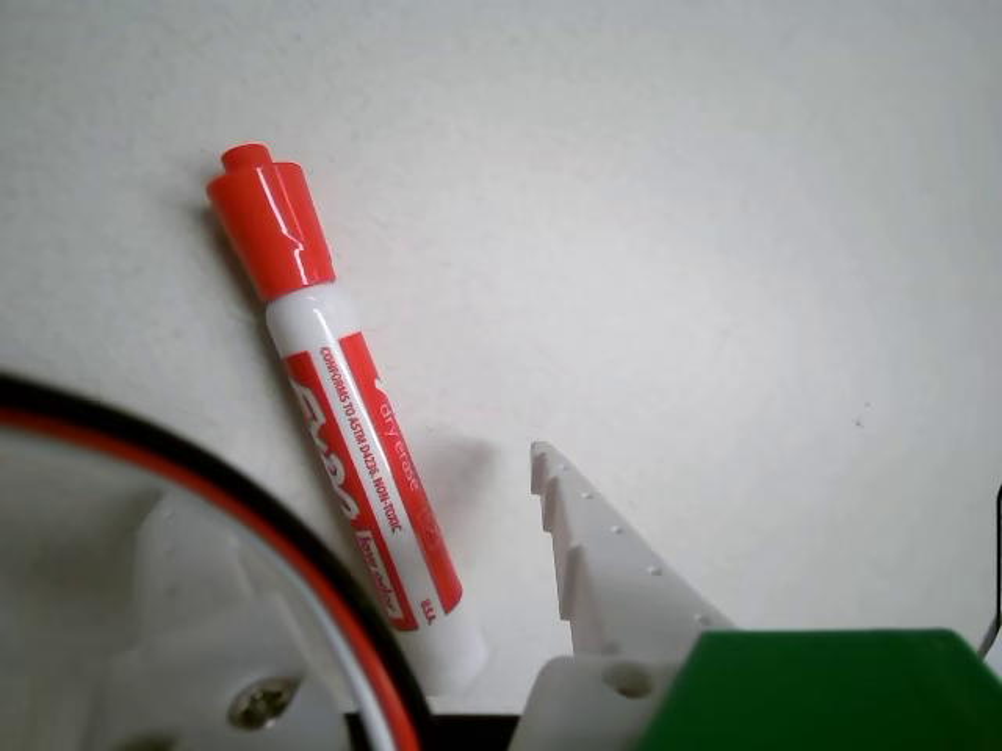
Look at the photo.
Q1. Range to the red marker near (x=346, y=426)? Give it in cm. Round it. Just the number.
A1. 13

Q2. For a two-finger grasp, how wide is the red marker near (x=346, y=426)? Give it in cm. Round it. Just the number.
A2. 2

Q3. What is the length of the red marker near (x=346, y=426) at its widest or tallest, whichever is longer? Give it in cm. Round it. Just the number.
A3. 15

